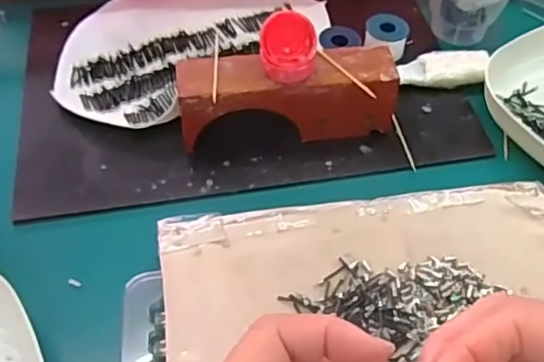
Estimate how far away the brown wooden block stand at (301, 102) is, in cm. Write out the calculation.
Endpoints: (181, 105), (399, 88)
Real size ≈ 13.7 cm
Size in the image = √((399 − 181)² + (105 − 88)²) = 219 px
Focal length ≈ 610 px
Depth = focal length × real size ÷ size in the image = 610 × 13.7 ÷ 219 = 38.2 cm
